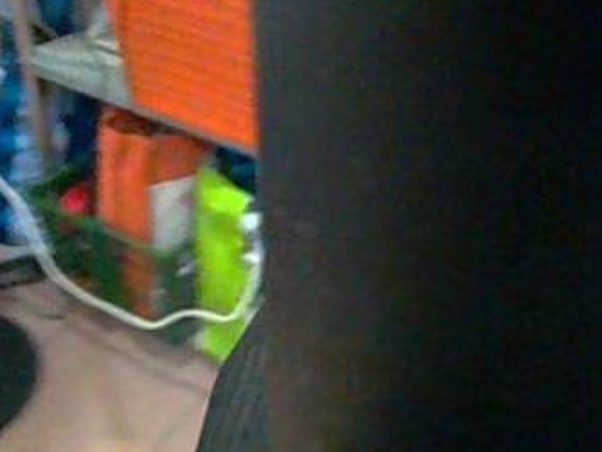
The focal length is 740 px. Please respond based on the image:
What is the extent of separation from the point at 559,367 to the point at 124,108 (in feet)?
3.22

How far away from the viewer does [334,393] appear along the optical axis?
0.232ft

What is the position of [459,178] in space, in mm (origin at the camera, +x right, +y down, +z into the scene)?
(13, -4, 59)

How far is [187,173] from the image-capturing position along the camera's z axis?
3.282 feet

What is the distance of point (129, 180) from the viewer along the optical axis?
0.99 m

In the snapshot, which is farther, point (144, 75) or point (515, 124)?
point (144, 75)

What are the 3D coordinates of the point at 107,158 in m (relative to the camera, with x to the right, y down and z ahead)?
(-0.255, -0.091, 0.999)

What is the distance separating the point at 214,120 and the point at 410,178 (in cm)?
80.0

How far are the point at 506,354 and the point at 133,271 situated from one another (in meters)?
1.05

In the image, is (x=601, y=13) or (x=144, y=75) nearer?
(x=601, y=13)

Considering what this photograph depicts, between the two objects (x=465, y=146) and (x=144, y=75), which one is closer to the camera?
(x=465, y=146)

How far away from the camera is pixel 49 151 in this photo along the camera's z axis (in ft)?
3.78

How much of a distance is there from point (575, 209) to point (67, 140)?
1214 millimetres

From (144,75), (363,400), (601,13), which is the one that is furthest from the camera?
(144,75)

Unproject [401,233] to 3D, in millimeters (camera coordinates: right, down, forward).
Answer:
(9, 1, 63)

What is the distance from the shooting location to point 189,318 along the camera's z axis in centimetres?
109.1

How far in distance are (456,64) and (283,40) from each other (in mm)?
14

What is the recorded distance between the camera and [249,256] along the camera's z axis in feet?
3.14

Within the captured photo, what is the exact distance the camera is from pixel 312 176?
65 millimetres

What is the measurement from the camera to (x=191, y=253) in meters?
1.04

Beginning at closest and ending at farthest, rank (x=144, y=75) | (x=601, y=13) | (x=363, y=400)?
(x=601, y=13), (x=363, y=400), (x=144, y=75)

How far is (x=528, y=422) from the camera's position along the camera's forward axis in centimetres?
6.6
